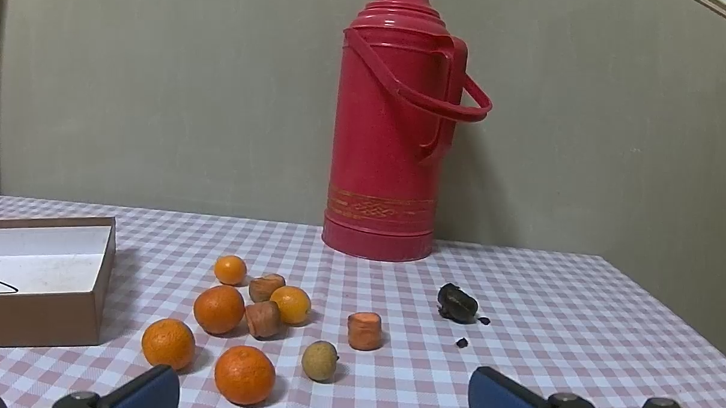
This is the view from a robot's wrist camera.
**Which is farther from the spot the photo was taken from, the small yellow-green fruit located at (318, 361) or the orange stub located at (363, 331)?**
the orange stub

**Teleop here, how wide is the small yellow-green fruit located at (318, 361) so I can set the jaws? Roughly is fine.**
26 millimeters

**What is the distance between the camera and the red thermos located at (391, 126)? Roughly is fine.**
508 millimeters

